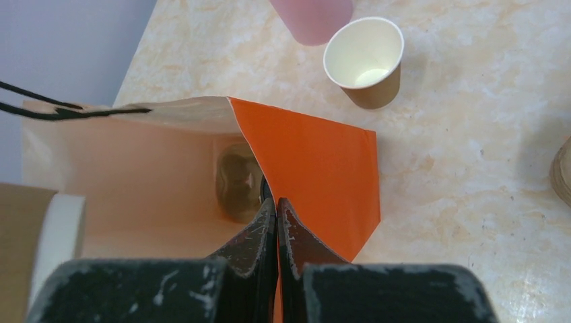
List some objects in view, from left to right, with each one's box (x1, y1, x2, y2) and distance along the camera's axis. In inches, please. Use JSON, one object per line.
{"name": "brown cardboard box", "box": [0, 184, 57, 323], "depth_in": 4.7}
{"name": "clear plastic container", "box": [270, 0, 354, 46], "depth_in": 16.6}
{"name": "brown paper cup", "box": [323, 17, 404, 109], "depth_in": 15.0}

